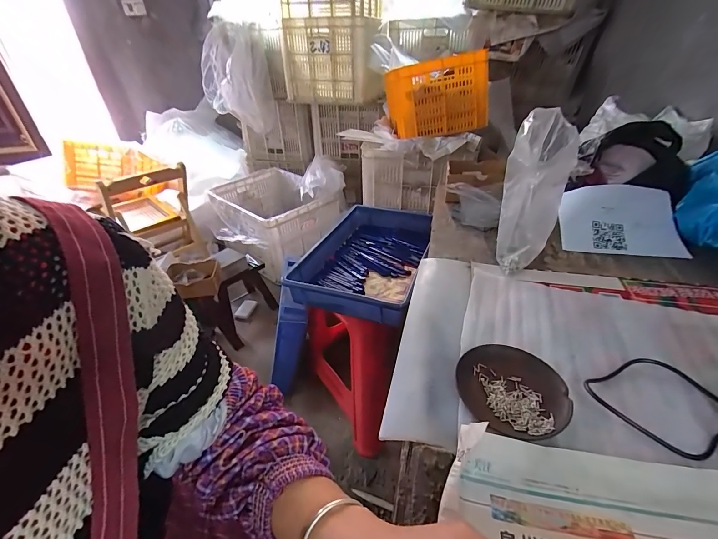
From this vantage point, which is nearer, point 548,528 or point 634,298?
point 548,528

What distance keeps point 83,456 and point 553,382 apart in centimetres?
41.3

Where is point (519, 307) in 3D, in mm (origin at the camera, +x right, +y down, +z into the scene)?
(239, 56, 485)

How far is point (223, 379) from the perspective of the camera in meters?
0.29

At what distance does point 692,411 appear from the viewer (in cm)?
33.8

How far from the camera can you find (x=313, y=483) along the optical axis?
0.27 m

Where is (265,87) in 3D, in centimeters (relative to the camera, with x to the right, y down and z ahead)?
(-49.0, -96.1, 173.1)

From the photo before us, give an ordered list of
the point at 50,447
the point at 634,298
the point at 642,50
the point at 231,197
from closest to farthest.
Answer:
the point at 50,447, the point at 634,298, the point at 642,50, the point at 231,197

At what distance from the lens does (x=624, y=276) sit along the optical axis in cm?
53.6

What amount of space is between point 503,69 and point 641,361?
1612mm

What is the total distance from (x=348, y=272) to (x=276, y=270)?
2.504ft

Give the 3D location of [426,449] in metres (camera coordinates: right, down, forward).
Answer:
(0.064, 0.171, 0.314)

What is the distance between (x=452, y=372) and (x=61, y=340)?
1.142 ft

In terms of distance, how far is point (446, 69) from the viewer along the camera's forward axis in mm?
1170

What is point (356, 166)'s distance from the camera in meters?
1.84

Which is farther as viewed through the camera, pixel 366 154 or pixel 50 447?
pixel 366 154

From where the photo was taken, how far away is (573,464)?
0.30 meters

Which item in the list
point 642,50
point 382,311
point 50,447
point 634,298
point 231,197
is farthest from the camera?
point 231,197

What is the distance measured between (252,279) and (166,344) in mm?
1181

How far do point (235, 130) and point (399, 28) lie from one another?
1.36 m

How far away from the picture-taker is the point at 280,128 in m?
1.87

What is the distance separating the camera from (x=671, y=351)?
39.7 cm

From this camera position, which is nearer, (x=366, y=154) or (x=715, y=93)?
(x=715, y=93)
